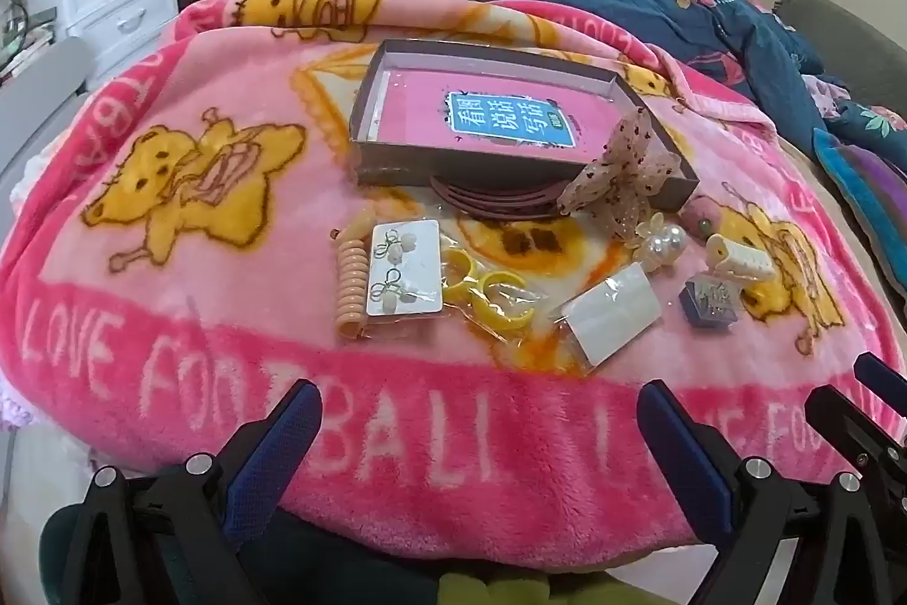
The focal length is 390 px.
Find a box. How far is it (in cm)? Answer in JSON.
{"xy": [478, 117], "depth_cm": 35.2}
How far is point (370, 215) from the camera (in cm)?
23.6
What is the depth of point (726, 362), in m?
0.23
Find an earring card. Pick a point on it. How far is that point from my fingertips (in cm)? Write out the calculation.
Where the fingertips would meet: pixel (475, 381), depth ≈ 13.1 cm
Earring card: pixel (405, 252), depth ≈ 21.5 cm
Ahead = object depth - fingertip depth = 21.5 - 13.1 = 8.4 cm
Right of the fingertips ≈ -4.0 cm
Down from the fingertips ≈ -5.1 cm
Distance = √(ahead² + right² + down²) = √(8.4² + (-4.0)² + (-5.1)²) = 10.6 cm
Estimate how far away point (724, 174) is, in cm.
39.1
